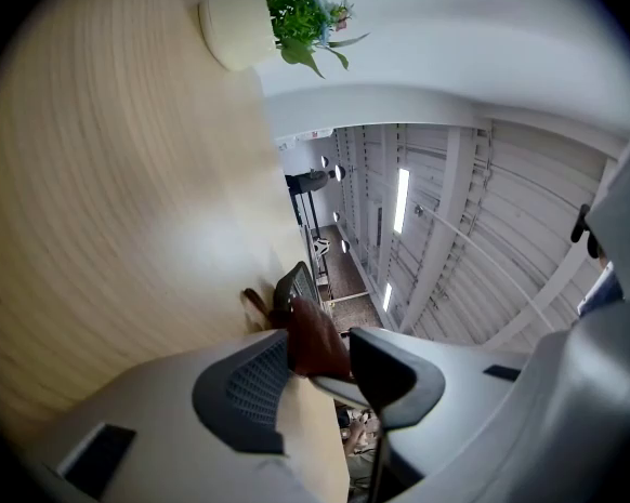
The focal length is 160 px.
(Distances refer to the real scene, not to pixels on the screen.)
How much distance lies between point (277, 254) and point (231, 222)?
6.03 inches

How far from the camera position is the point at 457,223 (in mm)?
1945

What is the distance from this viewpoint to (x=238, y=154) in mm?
179

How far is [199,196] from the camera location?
97 mm

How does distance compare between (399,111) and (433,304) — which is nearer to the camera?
(399,111)

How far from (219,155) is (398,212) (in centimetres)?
307.3

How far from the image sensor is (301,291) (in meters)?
0.241

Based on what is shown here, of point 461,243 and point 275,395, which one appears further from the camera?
point 461,243

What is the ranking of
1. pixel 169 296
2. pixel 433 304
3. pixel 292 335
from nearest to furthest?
pixel 169 296 < pixel 292 335 < pixel 433 304

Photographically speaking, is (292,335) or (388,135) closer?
(292,335)

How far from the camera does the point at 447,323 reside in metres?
2.562

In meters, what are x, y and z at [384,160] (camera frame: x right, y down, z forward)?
(1.551, -2.025, 3.169)

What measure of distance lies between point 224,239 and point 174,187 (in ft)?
0.188

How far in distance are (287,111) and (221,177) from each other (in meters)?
1.108

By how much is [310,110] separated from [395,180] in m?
3.216

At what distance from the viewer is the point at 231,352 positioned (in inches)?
2.65

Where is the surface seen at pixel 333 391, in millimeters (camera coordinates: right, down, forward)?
(20, 149, 142)

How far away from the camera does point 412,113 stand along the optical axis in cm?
89.7

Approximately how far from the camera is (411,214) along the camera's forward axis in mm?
3115

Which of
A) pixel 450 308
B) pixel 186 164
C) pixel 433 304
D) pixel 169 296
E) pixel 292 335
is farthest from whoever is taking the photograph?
pixel 433 304

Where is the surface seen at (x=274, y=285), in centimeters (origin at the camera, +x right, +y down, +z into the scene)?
(-5.8, 4.8, 22.7)

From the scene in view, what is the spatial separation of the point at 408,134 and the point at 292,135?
2754mm

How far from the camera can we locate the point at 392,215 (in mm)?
3838
